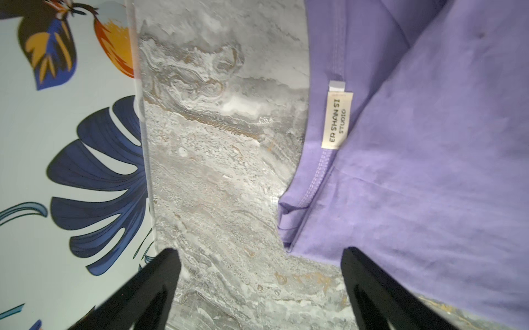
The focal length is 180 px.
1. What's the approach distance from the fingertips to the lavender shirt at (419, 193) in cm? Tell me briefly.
Around 4.8 centimeters forward.
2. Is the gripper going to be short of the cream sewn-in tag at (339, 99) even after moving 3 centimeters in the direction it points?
yes
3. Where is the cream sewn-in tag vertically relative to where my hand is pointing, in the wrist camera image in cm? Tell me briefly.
Move 6.1 centimeters up.
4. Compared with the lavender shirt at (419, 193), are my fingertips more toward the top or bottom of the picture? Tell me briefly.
The fingertips are closer to the bottom edge than the lavender shirt at (419, 193).
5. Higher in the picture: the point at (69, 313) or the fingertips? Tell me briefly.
The fingertips are higher in the picture.
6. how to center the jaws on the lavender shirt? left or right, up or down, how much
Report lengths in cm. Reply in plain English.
Needs 11.8 centimeters right and 0.3 centimeters up to point at the lavender shirt.
